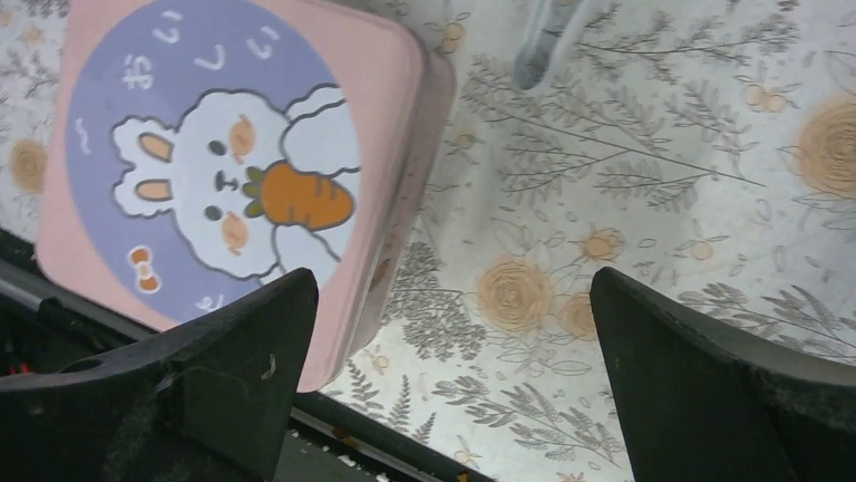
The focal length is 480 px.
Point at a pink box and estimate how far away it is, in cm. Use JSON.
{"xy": [255, 99], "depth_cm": 22.2}
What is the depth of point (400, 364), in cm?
28.7
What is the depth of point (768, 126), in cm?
22.4
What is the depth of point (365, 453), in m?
0.313
